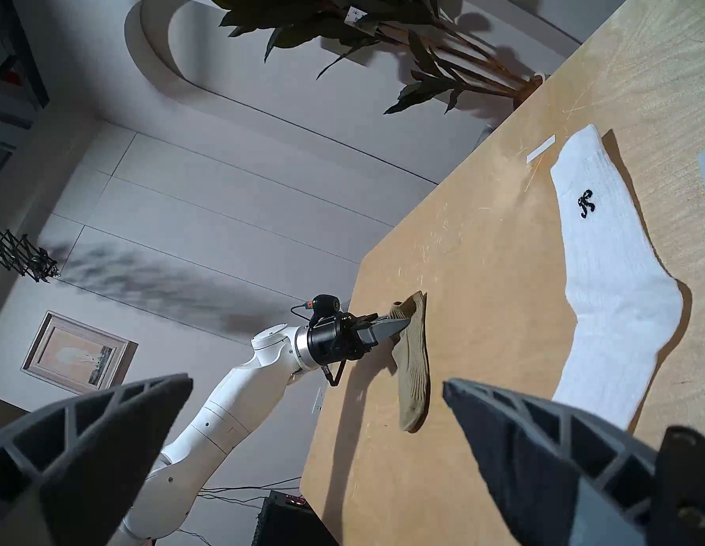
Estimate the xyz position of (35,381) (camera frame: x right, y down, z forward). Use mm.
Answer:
(-1861, 648, 1936)

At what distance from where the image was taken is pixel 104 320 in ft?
7.137

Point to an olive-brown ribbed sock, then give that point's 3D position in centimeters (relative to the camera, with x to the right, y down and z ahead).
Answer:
(411, 365), at (8.3, 12.7, 52.9)

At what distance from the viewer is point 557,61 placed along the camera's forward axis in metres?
1.557

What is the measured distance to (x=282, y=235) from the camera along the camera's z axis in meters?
2.711

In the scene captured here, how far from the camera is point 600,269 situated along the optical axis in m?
0.280

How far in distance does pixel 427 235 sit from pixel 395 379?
24.3 cm

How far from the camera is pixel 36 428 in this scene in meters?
0.065

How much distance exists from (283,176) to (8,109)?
2958 millimetres

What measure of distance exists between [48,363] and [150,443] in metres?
2.632

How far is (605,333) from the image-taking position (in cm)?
25.6

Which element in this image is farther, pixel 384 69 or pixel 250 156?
pixel 250 156

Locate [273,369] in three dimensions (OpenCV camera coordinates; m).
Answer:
(-0.130, 0.161, 0.627)

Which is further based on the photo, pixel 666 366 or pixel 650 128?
pixel 650 128

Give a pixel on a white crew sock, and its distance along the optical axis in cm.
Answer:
(605, 277), 27.2 cm

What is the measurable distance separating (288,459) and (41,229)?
2.185 metres

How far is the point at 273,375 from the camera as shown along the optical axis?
0.627 m

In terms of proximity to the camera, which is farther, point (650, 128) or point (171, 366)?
point (171, 366)

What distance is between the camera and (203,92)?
2378 millimetres
